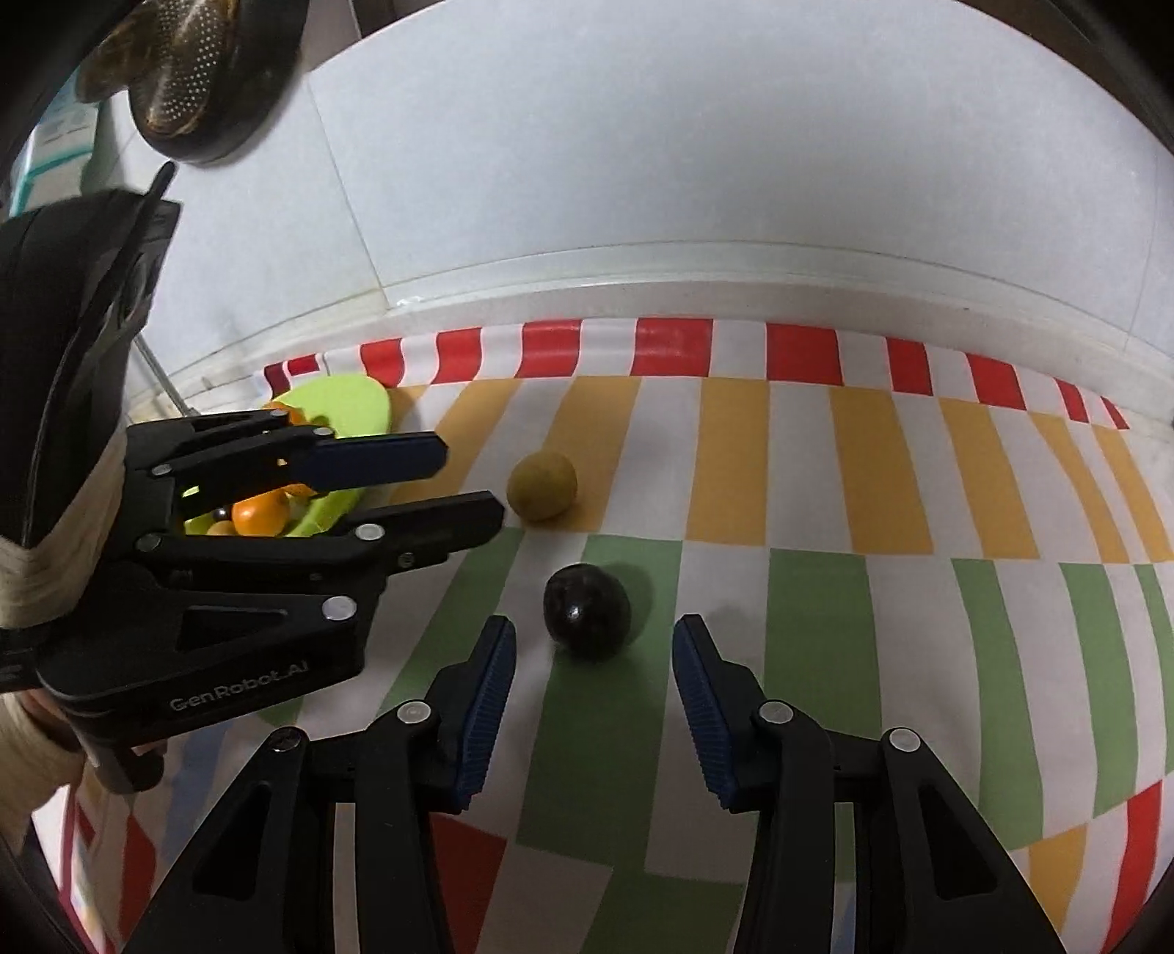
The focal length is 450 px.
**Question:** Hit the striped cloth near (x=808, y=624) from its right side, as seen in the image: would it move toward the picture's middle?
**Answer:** yes

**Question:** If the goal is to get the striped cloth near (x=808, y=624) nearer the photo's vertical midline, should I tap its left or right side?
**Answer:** right

